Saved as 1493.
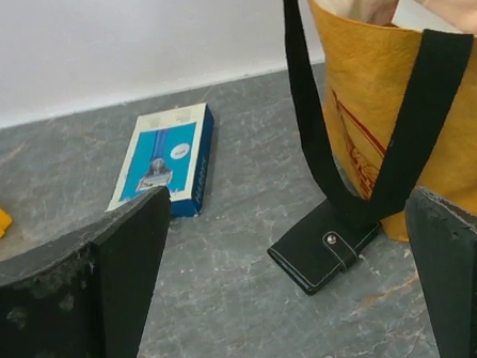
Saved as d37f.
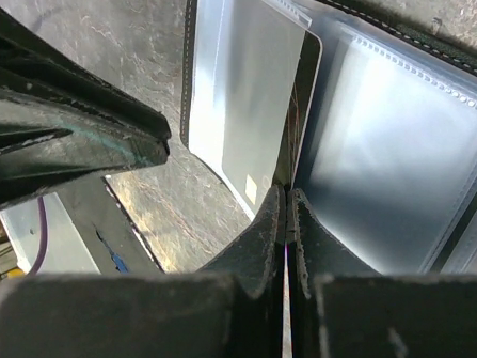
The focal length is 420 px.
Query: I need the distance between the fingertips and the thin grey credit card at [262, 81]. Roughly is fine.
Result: approximately 4 cm
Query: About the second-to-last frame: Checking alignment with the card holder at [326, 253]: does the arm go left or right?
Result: right
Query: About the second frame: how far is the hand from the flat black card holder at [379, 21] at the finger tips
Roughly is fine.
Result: approximately 7 cm
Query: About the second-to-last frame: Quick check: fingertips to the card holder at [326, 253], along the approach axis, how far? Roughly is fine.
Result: approximately 11 cm
